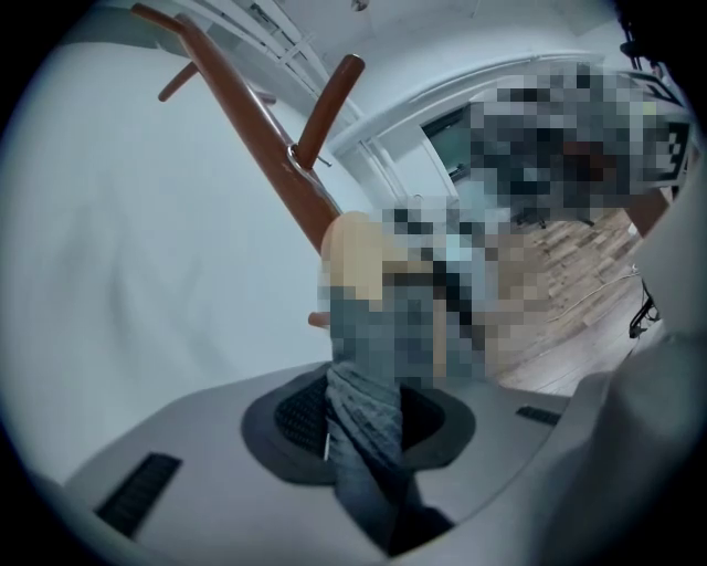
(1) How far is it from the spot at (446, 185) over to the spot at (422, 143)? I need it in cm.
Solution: 53 centimeters
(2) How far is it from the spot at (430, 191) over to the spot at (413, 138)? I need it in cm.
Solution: 60 centimeters
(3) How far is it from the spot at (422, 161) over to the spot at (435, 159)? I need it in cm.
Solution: 15 centimeters
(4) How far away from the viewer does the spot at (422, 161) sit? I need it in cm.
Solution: 149 centimeters
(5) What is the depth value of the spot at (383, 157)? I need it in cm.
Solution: 149 centimeters
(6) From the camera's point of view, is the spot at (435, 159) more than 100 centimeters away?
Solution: yes
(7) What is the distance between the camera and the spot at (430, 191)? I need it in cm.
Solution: 161 centimeters
